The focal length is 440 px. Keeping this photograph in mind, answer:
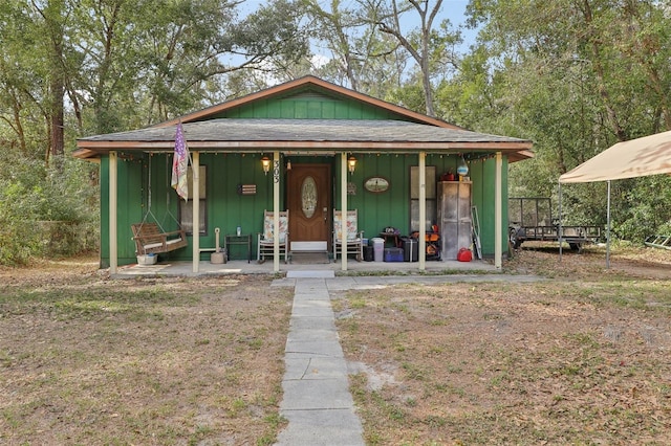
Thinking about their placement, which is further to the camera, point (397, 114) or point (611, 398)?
point (397, 114)

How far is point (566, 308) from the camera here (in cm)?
559

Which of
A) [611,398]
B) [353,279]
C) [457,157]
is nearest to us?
[611,398]

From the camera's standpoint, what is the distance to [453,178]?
9.36 metres

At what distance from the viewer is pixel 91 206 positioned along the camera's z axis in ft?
45.8

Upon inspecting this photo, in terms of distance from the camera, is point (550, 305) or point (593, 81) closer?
point (550, 305)

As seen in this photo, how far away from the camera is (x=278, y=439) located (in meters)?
2.48

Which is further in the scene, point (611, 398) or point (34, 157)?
point (34, 157)

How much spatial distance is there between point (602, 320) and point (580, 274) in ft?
12.0

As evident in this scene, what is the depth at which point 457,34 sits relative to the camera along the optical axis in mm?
23516

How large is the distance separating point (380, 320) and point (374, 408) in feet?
7.08

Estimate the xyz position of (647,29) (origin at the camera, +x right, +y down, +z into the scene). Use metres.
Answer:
(7.92, -4.91, 11.25)

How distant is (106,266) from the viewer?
9102 mm

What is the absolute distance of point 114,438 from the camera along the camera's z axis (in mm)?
2529

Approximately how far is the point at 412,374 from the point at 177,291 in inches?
173

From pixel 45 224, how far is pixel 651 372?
481 inches

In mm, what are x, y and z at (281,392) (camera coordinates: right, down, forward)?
(-380, 1191, 3115)

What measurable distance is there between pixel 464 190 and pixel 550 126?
23.6 feet

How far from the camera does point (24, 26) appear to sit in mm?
14281

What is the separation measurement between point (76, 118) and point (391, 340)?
776 inches

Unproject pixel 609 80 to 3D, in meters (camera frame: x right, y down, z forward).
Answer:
(8.30, -4.33, 13.40)

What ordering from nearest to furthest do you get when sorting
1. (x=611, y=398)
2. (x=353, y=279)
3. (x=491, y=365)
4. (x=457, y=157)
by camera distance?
(x=611, y=398)
(x=491, y=365)
(x=353, y=279)
(x=457, y=157)

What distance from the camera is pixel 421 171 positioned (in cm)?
821
